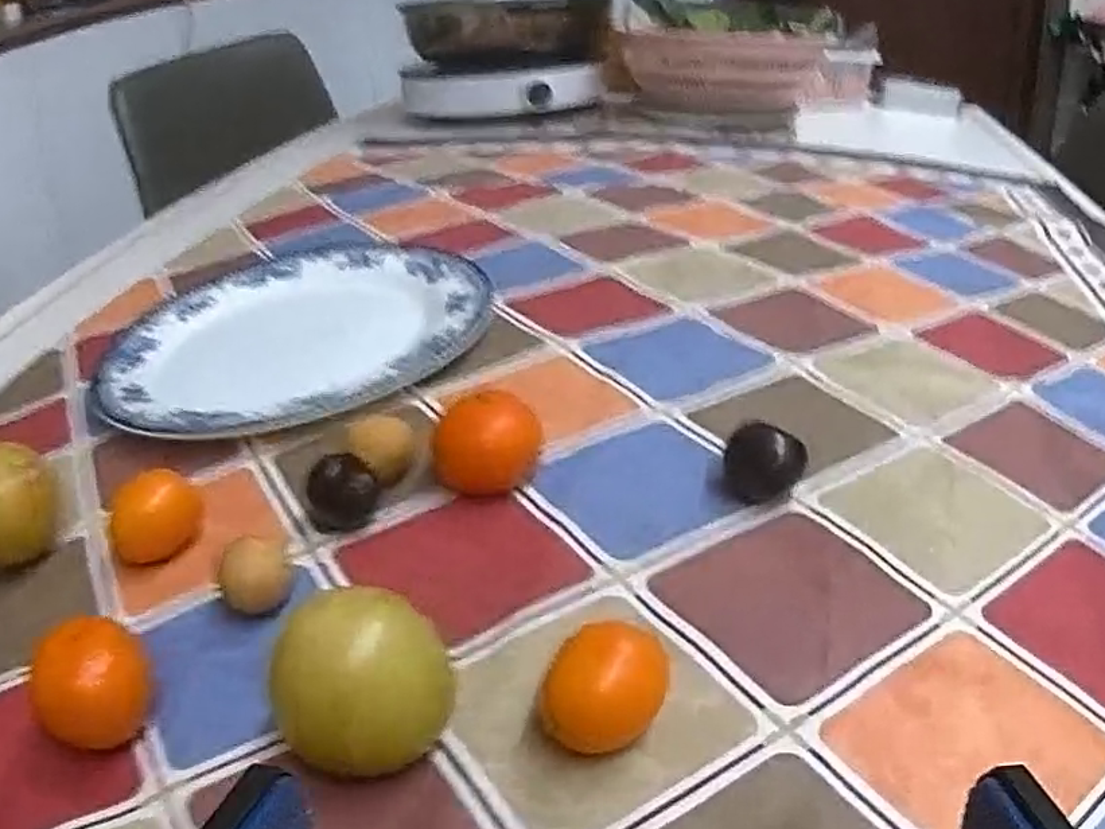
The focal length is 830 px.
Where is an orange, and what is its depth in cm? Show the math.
Pixel: (604, 688)
Edge pixels: (575, 756), (632, 622)
Size in the image = √((632 − 575)² + (756 − 622)²) = 146 px
Physical size ≈ 3.6 cm
Depth = focal length × physical size ÷ size in the image = 830 × 3.6 ÷ 146 = 20.5 cm
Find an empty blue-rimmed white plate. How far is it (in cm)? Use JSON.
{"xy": [295, 335], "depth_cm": 40.2}
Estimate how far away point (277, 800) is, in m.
0.100
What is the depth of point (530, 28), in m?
0.757
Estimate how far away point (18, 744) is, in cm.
19.8
